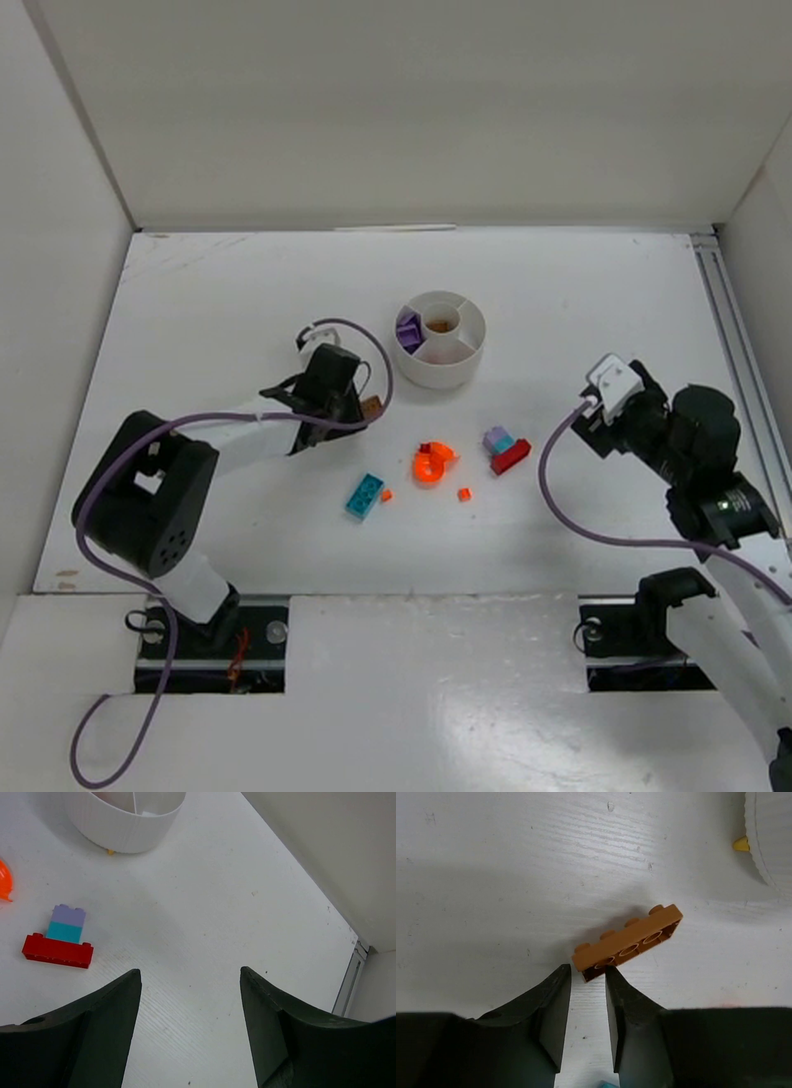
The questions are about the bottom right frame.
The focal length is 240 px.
what depth is the spot at (626, 848) at around 14.1cm
Depth to the worktop located at (490, 866), please. around 12.5cm
Out of the spot at (542, 898) and the spot at (708, 873), which is closer in? the spot at (542, 898)
From the worktop located at (490, 866), how far is the brown brick located at (628, 943)? around 8.3cm
If I'm looking through this camera, how far away is the brown brick located at (628, 943)? around 12.8cm
How far into the scene is the spot at (509, 865), counting from the camera? around 12.7cm
What depth would a depth sensor at the camera report for the spot at (415, 889)? around 11.9cm
